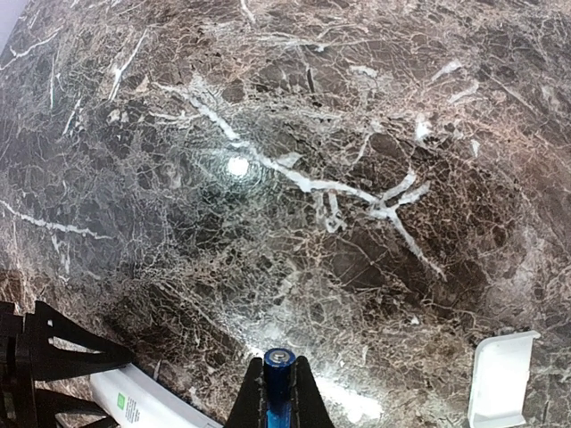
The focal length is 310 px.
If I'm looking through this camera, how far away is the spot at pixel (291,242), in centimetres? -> It's about 16.3 centimetres away.
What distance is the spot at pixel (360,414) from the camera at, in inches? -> It's roughly 5.6 inches from the lens.
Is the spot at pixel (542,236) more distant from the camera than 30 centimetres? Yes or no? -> No.
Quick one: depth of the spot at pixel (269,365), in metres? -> About 0.087 metres.
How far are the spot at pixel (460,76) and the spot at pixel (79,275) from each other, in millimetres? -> About 309 millimetres, straight-line.
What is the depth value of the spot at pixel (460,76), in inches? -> Somewhere near 5.4 inches.
